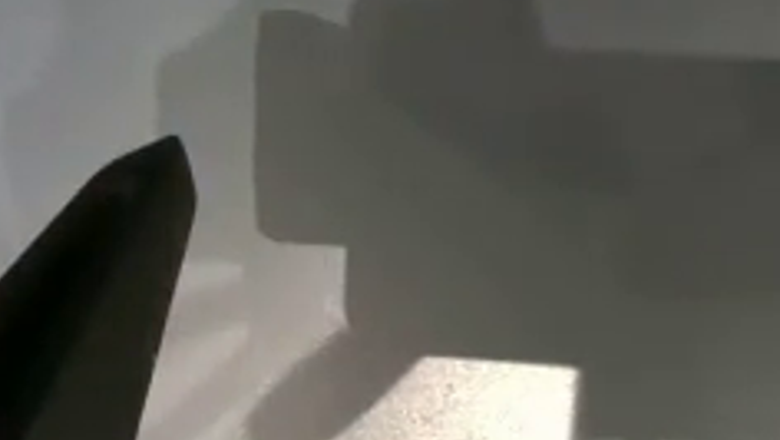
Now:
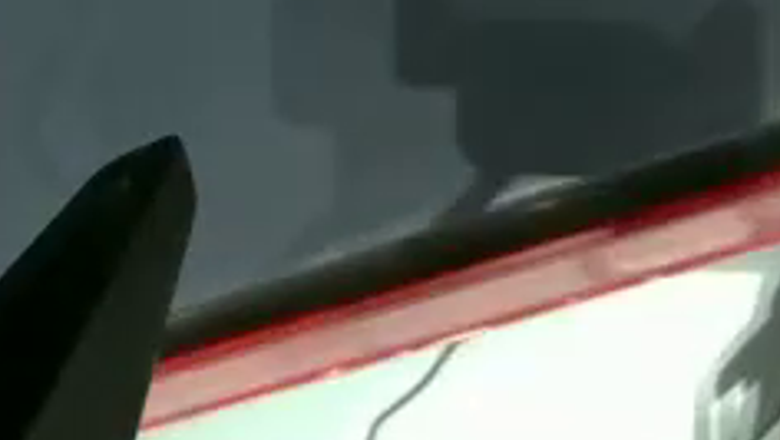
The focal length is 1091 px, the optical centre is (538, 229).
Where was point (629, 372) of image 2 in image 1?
hidden
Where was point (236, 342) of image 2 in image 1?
out of view
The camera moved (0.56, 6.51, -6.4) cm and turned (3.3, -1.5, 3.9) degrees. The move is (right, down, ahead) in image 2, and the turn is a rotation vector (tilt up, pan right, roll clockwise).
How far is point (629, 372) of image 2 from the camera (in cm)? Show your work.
Same point in image 1: hidden, so can't triangulate
Depth ≈ 111.9 cm
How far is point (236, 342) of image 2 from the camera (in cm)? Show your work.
Same point in image 1: out of view, so can't triangulate
Depth ≈ 24.9 cm
